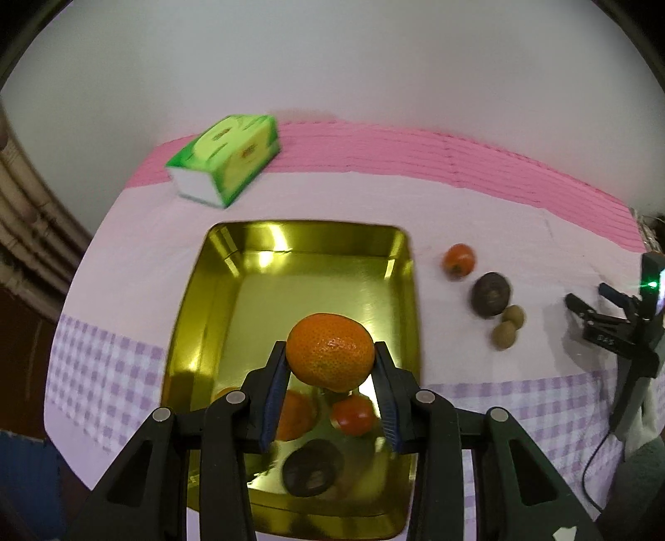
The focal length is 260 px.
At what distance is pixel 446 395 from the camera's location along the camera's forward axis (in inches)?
7.12

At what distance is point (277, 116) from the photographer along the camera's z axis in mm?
373

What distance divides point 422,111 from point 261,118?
255mm

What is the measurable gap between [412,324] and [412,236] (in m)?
0.12

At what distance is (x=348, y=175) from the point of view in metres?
0.31

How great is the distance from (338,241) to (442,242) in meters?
0.12

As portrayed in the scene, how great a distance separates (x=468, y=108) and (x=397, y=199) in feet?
0.80

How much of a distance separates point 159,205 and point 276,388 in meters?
0.35

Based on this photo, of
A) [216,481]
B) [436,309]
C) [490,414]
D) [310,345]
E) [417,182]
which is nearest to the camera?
[216,481]

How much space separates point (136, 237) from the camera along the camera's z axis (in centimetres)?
27.6

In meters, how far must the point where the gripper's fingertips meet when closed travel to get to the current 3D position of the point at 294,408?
0.06

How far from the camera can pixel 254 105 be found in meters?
0.35

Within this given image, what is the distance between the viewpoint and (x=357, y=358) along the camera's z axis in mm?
98

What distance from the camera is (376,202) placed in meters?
0.28

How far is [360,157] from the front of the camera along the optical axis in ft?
1.07

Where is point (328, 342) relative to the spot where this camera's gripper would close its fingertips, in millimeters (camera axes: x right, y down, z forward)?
(-1, -12, -32)

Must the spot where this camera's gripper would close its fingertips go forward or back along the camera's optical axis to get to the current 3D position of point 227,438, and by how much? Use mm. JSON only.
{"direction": "back", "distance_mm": 75}

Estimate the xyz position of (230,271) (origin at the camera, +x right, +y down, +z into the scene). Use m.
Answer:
(-0.098, -0.011, 0.239)

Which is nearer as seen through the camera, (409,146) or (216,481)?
(216,481)

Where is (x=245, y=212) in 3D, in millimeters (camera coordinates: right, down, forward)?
(-100, -84, 282)

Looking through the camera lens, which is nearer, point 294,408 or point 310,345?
point 310,345

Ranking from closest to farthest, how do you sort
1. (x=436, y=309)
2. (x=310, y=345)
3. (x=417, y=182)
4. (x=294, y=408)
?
(x=310, y=345), (x=294, y=408), (x=436, y=309), (x=417, y=182)

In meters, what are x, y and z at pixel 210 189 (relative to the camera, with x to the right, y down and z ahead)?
(-0.141, -0.110, 0.264)

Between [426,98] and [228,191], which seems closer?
[228,191]

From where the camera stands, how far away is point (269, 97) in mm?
339

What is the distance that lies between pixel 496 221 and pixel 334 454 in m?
0.31

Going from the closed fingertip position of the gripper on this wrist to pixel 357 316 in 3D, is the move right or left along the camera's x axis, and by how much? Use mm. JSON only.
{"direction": "right", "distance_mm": 23}
